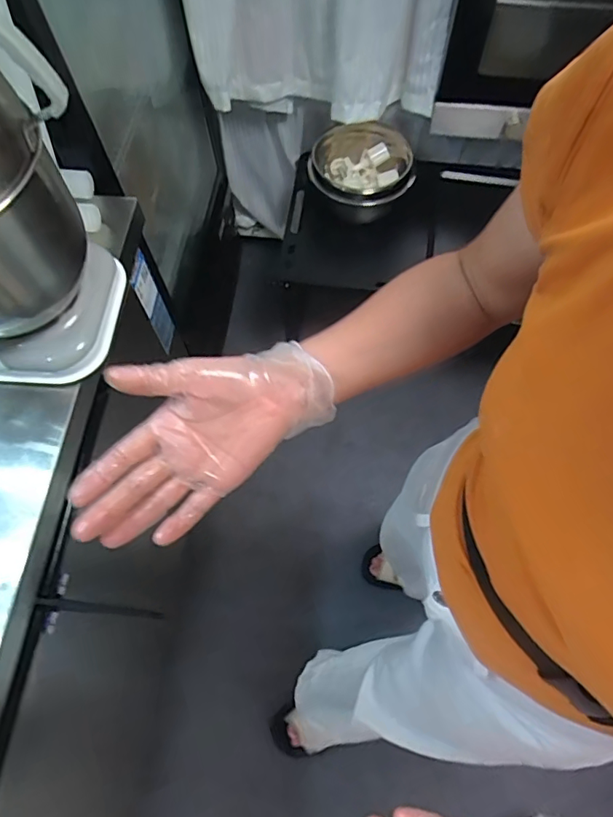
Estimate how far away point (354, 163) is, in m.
1.206
